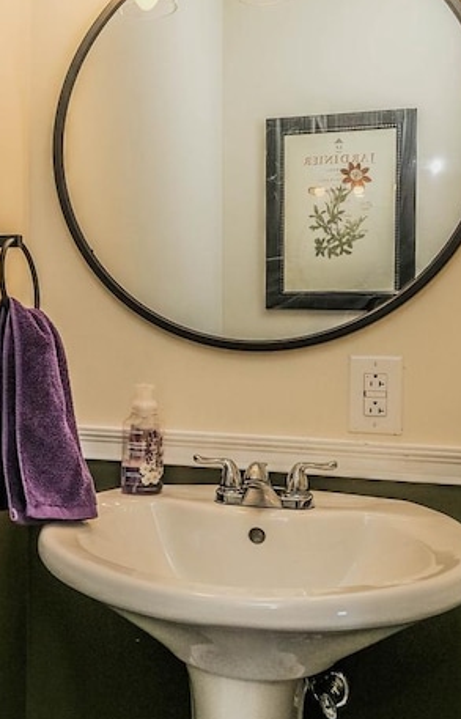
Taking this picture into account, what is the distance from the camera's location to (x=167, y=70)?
159 centimetres

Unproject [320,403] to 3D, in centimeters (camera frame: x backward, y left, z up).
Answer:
(-150, -14, -7)

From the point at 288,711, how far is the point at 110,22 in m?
1.13

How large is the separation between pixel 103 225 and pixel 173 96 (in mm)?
232

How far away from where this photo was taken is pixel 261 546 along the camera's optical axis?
133 cm

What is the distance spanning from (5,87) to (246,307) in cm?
53

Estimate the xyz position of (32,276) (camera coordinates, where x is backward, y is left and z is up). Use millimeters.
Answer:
(-1545, 330, 136)

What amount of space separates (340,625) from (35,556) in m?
0.83

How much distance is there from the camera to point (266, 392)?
153 centimetres

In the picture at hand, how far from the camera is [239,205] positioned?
60.6 inches

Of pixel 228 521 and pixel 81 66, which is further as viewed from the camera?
pixel 81 66

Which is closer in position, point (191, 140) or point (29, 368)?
point (29, 368)

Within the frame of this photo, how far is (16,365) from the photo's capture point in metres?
1.32

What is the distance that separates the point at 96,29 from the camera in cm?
161

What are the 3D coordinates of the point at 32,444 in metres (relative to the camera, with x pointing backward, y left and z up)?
(-1.29, 0.28, -0.12)

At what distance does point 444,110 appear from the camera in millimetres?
1477

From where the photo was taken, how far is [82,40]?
5.32ft

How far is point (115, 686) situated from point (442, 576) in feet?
2.48

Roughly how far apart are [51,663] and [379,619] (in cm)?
83

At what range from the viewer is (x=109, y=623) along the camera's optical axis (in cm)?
154
